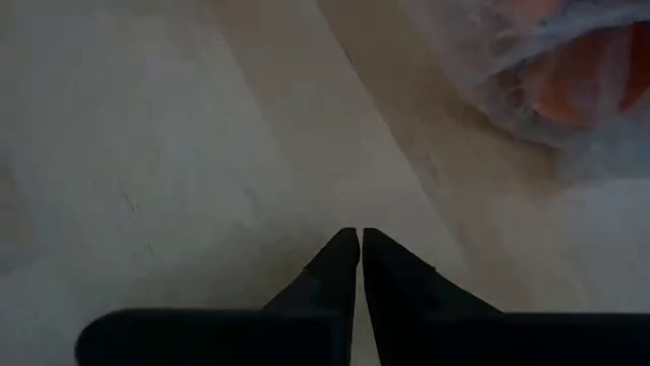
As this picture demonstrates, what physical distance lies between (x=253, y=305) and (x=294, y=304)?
2.34 inches

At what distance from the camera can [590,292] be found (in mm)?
128

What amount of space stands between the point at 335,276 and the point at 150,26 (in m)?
0.12

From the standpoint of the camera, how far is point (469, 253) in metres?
0.12

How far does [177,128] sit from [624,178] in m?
0.19

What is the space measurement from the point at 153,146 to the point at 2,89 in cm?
5.3

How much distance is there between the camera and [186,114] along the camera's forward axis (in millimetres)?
121

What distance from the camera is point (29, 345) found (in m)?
0.10

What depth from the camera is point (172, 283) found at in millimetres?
109

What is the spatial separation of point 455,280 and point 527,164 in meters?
0.06

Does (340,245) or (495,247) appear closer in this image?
(340,245)

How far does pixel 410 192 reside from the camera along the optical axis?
0.13m

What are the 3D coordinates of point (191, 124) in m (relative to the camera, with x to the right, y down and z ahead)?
(-0.050, -0.022, 0.121)

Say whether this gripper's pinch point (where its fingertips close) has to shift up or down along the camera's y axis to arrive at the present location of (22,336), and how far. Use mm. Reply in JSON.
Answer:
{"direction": "down", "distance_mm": 27}

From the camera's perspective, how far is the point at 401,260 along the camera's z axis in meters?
0.08

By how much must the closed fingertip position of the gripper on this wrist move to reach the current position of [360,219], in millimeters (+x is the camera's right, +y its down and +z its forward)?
(2, -6, 14)

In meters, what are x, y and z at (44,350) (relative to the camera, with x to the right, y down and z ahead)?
(-0.086, 0.050, 0.099)

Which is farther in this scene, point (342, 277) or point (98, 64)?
point (98, 64)

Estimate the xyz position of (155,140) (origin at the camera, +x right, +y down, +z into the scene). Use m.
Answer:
(-0.061, -0.016, 0.118)

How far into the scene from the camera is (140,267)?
108mm

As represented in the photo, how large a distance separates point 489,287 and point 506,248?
1.7cm

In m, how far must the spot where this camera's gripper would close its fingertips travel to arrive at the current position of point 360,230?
0.01

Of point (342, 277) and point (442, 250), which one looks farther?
point (442, 250)

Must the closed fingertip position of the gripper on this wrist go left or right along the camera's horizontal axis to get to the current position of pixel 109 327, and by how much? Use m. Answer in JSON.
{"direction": "left", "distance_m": 0.033}

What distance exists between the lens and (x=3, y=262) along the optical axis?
0.335 feet
